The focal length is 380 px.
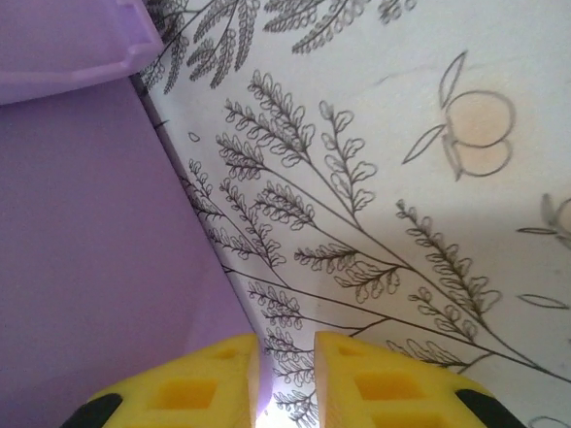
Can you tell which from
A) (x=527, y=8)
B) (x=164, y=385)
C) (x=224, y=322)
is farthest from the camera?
(x=224, y=322)

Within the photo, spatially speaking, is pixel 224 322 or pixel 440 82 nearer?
pixel 440 82

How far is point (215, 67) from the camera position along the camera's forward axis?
8.6 centimetres

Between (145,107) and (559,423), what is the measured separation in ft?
0.392

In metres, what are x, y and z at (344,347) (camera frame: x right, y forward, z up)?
(0.013, 0.082, -0.029)

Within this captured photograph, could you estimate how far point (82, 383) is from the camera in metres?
0.067

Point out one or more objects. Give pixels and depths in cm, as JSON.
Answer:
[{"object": "box", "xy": [67, 266], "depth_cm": 6.9}]

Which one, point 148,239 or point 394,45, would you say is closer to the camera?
point 394,45

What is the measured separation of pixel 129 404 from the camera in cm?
6.1

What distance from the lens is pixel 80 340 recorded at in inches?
2.69

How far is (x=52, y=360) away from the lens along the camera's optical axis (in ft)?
0.209

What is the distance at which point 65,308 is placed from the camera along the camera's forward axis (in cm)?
6.7

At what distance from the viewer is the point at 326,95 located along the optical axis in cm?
7.2

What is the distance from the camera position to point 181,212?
9.7 cm

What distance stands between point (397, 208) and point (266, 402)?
0.086 m

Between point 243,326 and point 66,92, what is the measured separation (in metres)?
0.076

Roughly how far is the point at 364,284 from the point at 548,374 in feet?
0.116

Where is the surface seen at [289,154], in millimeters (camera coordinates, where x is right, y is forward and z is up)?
(1, 83, 13)
